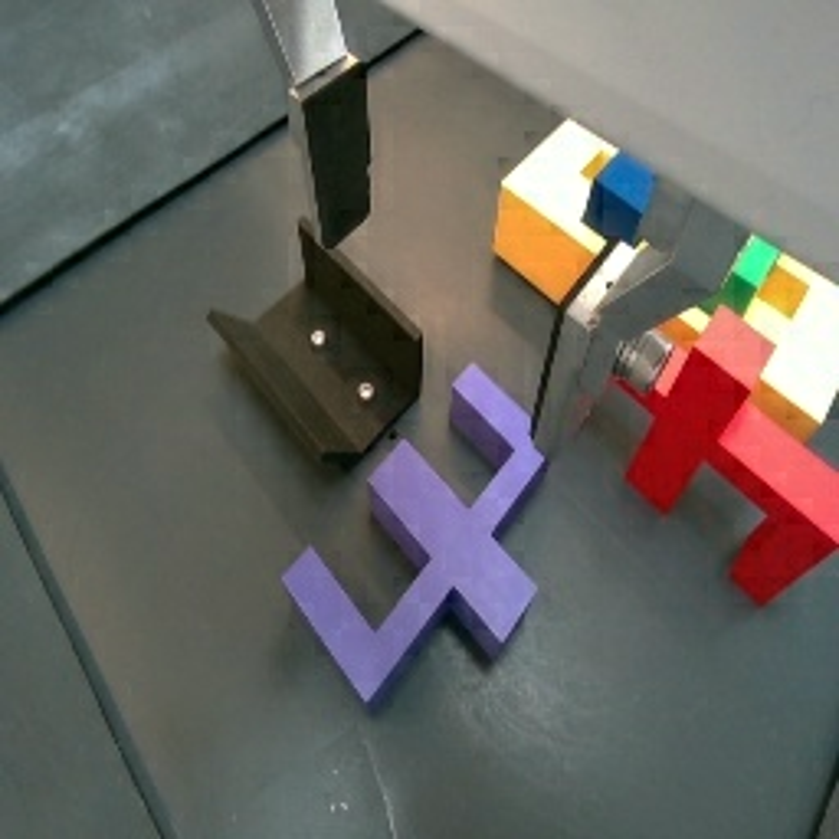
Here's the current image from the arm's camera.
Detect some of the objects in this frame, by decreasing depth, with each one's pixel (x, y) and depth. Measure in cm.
1. yellow block: [545, 237]; 37.0 cm
2. black metal bracket: [335, 358]; 36.4 cm
3. yellow block: [788, 283]; 33.9 cm
4. blue block: [624, 188]; 33.1 cm
5. yellow block: [683, 329]; 32.2 cm
6. green block: [758, 257]; 30.3 cm
7. yellow block: [798, 388]; 29.5 cm
8. purple puzzle block: [463, 568]; 27.5 cm
9. red puzzle block: [699, 404]; 26.3 cm

